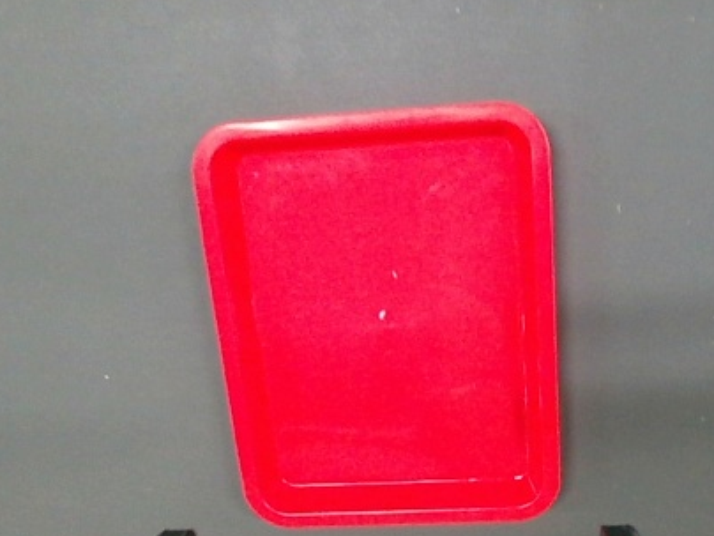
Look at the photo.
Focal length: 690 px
* **empty red tray position in the image:** column 379, row 313
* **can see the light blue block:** nope
* **distance from the spot at pixel column 393, row 478 to the spot at pixel column 667, row 137 (inches):** 14.0
